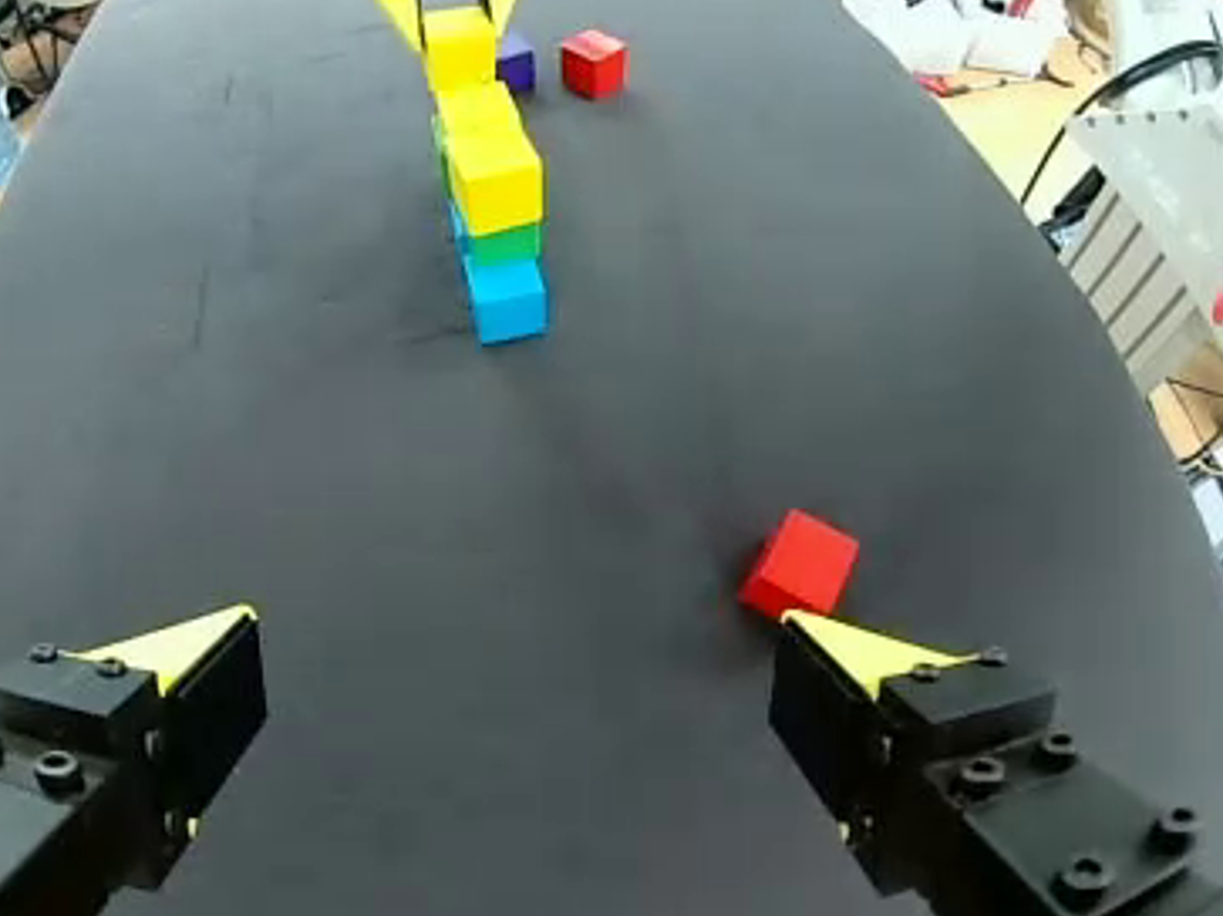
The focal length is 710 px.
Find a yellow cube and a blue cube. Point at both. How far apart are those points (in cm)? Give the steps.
Yellow cube: pixel (493, 163), depth ≈ 26.0 cm
Blue cube: pixel (507, 294), depth ≈ 30.1 cm
Gap across the image ≈ 4.6 cm
Depth gap = 30.1 - 26.0 = 4.1 cm
Distance = sqrt(gap across the image^2 + depth gap^2) = sqrt(4.6^2 + 4.1^2) = 6.2 cm
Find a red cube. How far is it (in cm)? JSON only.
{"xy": [800, 574], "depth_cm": 22.7}
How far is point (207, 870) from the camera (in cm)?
19.4
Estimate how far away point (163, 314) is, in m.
0.342
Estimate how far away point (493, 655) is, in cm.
24.5
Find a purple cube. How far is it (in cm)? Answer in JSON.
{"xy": [517, 62], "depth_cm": 41.2}
